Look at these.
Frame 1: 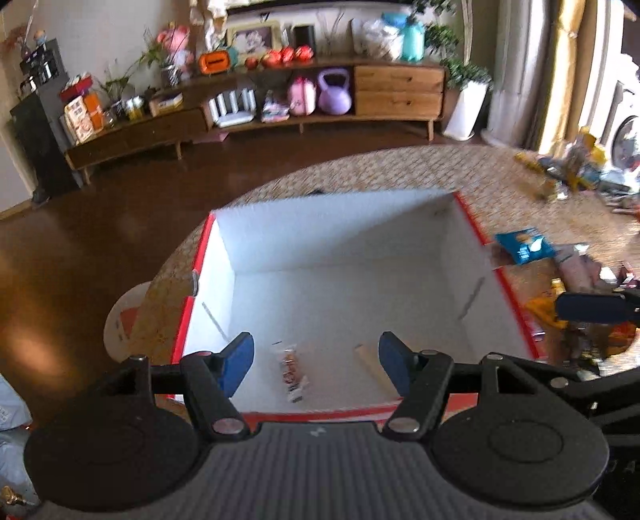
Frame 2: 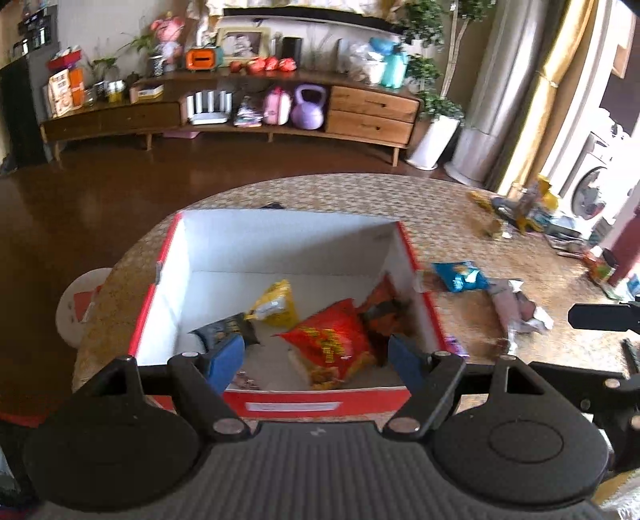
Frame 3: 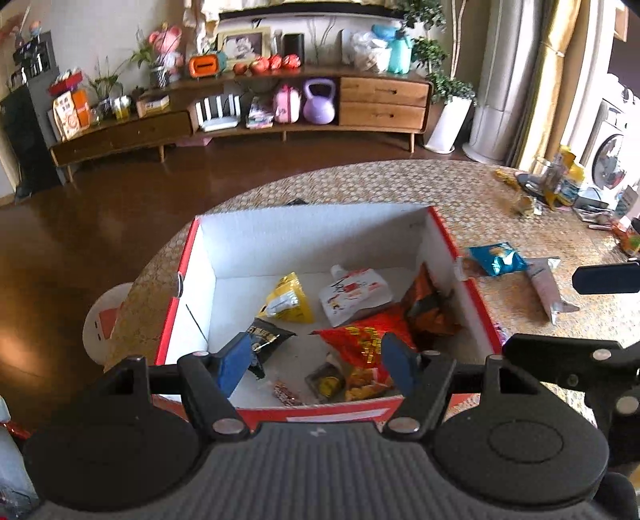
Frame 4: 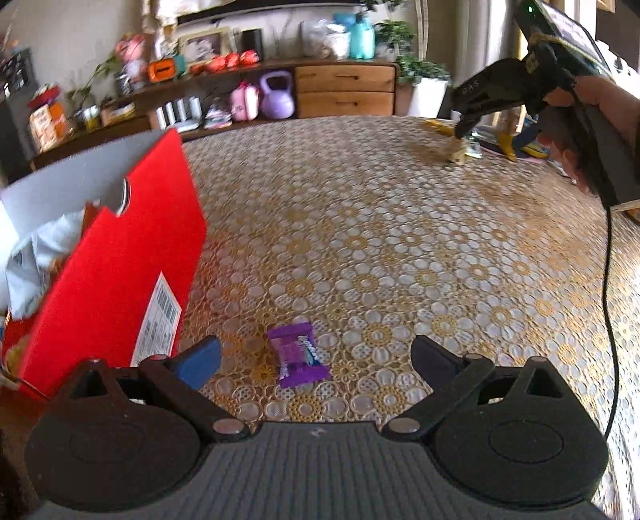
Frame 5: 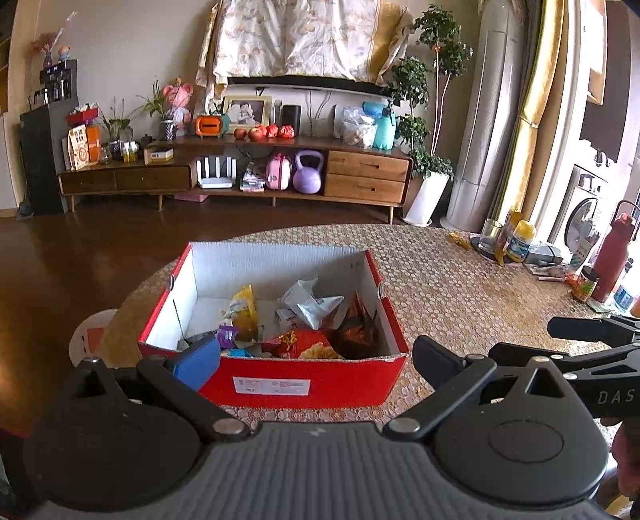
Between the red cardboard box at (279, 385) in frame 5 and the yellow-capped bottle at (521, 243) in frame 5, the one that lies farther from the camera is the yellow-capped bottle.
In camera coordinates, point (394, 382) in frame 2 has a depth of 32.8 cm.
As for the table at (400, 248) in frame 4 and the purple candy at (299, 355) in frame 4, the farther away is the table.
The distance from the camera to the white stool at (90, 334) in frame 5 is 70.9 cm.
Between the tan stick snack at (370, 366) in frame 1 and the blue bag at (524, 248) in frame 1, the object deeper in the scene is the blue bag.
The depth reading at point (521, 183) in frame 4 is 32.8 cm.
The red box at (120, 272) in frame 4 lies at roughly 12.7 cm from the camera.
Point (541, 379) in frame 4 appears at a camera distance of 7.0 cm.
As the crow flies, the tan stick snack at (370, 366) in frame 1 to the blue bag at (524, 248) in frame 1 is 26.5 cm.
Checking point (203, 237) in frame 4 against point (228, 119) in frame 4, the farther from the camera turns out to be point (228, 119) in frame 4.
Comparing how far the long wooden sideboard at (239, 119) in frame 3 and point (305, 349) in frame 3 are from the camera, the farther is the long wooden sideboard at (239, 119) in frame 3.
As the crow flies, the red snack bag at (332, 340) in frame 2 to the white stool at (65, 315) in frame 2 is 78.8 cm.
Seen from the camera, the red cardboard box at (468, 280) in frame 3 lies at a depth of 25.6 cm.
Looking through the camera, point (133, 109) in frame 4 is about 135.5 cm away.
